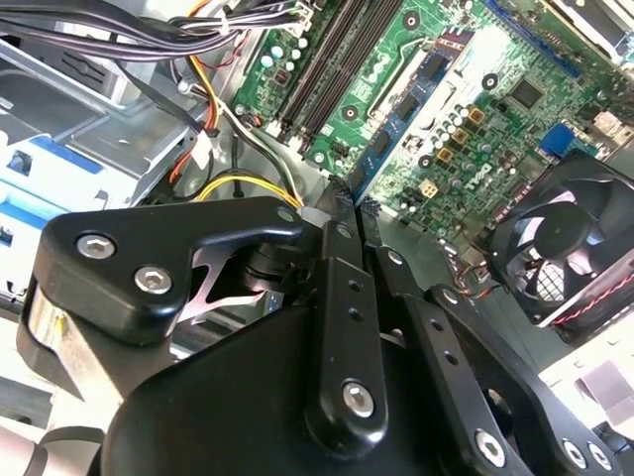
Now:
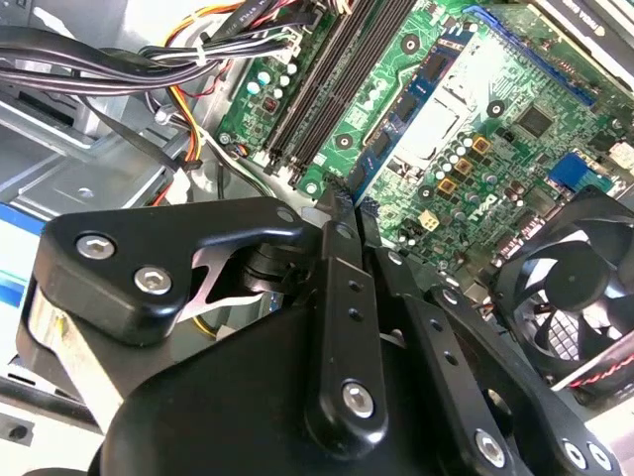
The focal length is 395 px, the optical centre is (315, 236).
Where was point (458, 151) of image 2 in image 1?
[455, 121]
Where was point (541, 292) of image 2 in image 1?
[531, 250]
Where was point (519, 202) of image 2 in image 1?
[512, 170]
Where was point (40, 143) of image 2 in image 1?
[83, 101]
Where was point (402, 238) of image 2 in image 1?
[404, 205]
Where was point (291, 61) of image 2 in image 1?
[302, 36]
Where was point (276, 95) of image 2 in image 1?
[288, 68]
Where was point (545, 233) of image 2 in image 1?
[535, 195]
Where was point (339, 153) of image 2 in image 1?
[345, 123]
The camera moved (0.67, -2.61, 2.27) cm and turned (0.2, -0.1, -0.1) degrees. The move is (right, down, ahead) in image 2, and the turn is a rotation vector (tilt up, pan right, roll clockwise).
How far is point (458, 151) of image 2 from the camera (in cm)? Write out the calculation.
Match in image 1: (455, 121)
Lens distortion: small
Without the rotation = (455, 121) rotated by (-0.2, 0.1, 0.1) degrees = (456, 123)
Disparity in y = 123 - 151 = -28 px
Pixels from centre = 123 - 236 = -113 px
Depth = (focal length * move down - pixels from centre * move ahead) / disparity = (395 * (-2.61) - (-113) * 2.27) / (-28) = (-1030.95 - (-256.51)) / (-28) = -774.44 / (-28) = 27.7 cm
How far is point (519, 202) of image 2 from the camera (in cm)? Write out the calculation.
Match in image 1: (512, 170)
Lens distortion: small
Without the rotation = (512, 170) rotated by (-0.2, 0.1, 0.1) degrees = (513, 172)
Disparity in y = 172 - 202 = -30 px
Pixels from centre = 172 - 236 = -64 px
Depth = (focal length * move down - pixels from centre * move ahead) / disparity = (395 * (-2.61) - (-64) * 2.27) / (-30) = (-1030.95 - (-145.28)) / (-30) = -885.67 / (-30) = 29.5 cm
